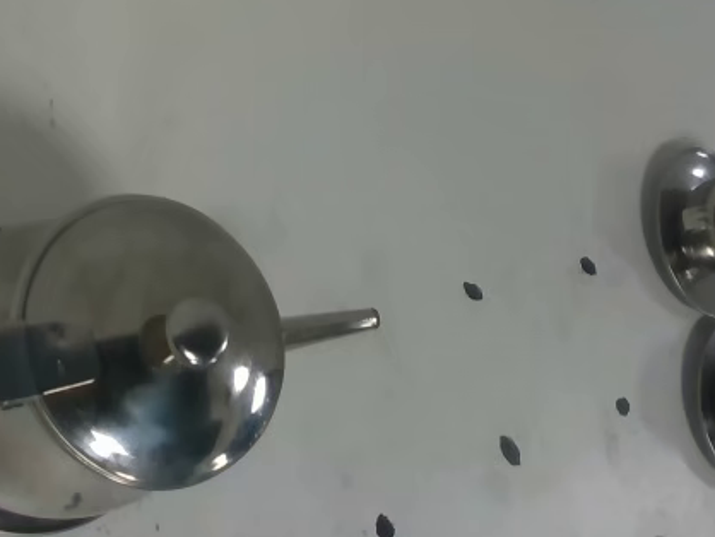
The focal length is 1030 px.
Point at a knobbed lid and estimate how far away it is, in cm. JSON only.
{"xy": [171, 298], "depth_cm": 24.8}
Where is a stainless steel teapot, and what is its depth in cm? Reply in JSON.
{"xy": [84, 361], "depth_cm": 23.2}
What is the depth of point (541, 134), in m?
0.52
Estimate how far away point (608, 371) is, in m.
0.54
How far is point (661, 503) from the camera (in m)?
0.55
